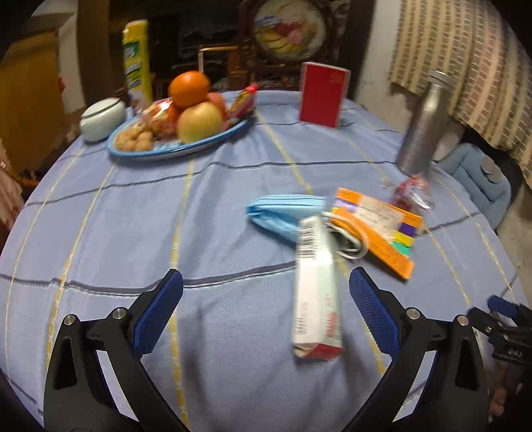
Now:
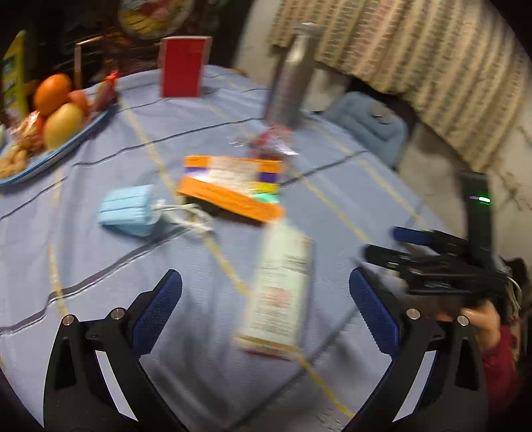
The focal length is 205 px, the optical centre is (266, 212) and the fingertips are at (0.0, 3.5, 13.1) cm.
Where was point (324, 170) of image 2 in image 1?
[446, 227]
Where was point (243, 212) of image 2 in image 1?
[382, 257]
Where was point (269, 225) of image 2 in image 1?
[399, 276]
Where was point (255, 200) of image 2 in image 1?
[393, 248]
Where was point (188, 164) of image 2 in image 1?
[339, 196]
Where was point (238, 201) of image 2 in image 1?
[380, 245]
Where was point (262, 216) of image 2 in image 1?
[396, 265]
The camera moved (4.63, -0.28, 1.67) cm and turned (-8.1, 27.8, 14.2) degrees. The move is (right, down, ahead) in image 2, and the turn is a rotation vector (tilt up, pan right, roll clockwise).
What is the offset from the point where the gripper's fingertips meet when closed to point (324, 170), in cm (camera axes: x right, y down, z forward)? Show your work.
In image 1: (446, 227)
Lens distortion: too large to triangulate
Depth ≈ 30.9 cm
Right of the camera ≈ 9.0 cm
Down from the camera ≈ -6.6 cm
From the fingertips = (right, down, depth) - fingertips = (9.0, -6.6, 30.9) - (0.0, 3.5, 13.1) = (9.0, -10.1, 17.8) cm
Would closing now pinch that exact spot? no
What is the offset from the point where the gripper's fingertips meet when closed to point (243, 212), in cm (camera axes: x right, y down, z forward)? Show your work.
In image 1: (382, 257)
Lens distortion: too large to triangulate
Depth ≈ 19.2 cm
Right of the camera = (x - centre x) × depth / focal length = (243 - 266) × 19.2 / 205 = -2.2 cm
Down from the camera = (y - centre y) × depth / focal length = (212 - 212) × 19.2 / 205 = 0.0 cm
From the fingertips = (right, down, depth) - fingertips = (-2.2, 0.0, 19.2) - (0.0, 3.5, 13.1) = (-2.2, -3.5, 6.1) cm
Would closing now pinch that exact spot? no
